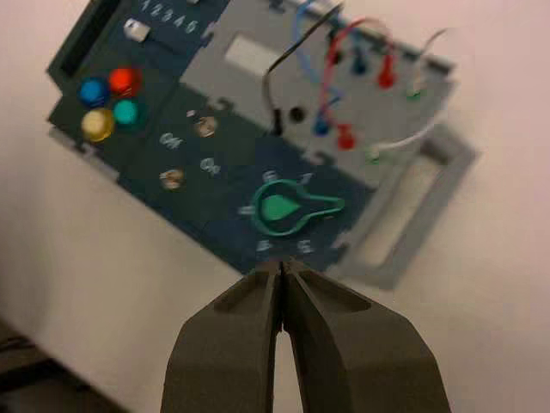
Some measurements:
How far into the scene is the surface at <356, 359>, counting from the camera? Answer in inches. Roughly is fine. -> 3
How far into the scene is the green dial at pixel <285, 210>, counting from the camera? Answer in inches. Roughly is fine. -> 11
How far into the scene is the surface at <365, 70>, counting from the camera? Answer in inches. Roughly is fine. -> 12
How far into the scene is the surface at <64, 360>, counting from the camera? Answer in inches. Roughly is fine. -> 16
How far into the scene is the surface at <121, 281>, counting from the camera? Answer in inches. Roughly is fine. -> 16
